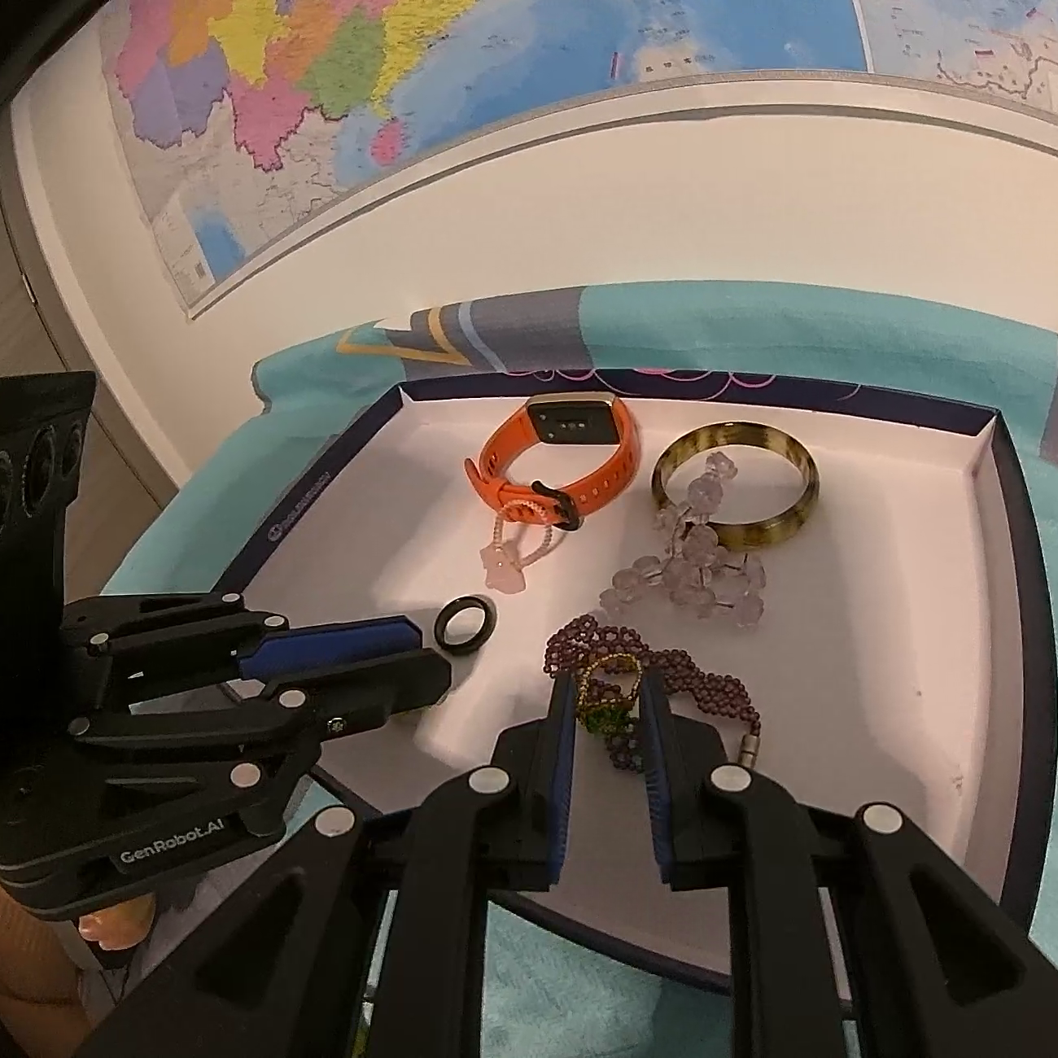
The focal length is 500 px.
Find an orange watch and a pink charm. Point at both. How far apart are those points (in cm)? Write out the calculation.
Orange watch: at (556, 417), depth ≈ 20.9 cm
Pink charm: at (506, 578), depth ≈ 17.5 cm
Difference across the image ≈ 7.0 cm
Depth difference = 20.9 - 17.5 = 3.4 cm
Total distance = √(difference across the image² + depth difference²) = √(7.0² + 3.4²) = 7.8 cm
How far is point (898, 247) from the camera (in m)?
0.166
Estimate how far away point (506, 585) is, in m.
0.174
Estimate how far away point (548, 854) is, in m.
0.067
